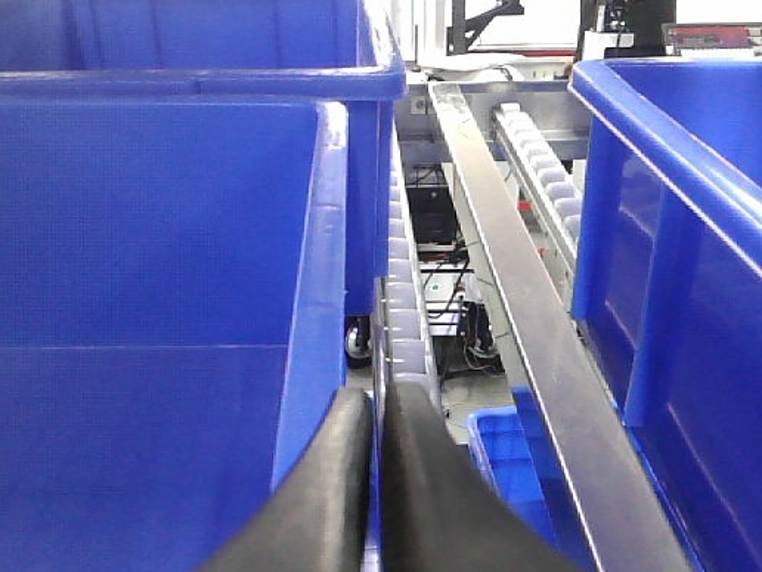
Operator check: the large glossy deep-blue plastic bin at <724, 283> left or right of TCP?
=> right
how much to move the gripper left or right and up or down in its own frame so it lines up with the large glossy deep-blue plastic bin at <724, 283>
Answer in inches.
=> 5.8 in to the right, then 2.1 in down
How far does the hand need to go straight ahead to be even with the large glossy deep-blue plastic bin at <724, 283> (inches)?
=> roughly 6.9 in
